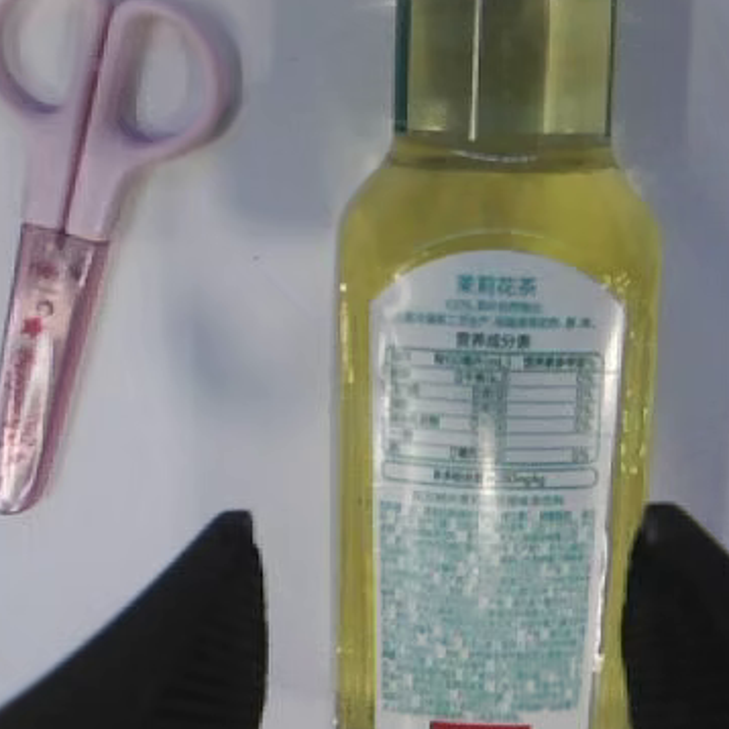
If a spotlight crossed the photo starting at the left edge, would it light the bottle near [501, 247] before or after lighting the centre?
after
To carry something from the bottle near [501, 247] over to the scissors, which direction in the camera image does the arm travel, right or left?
left
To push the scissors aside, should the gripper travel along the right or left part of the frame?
left
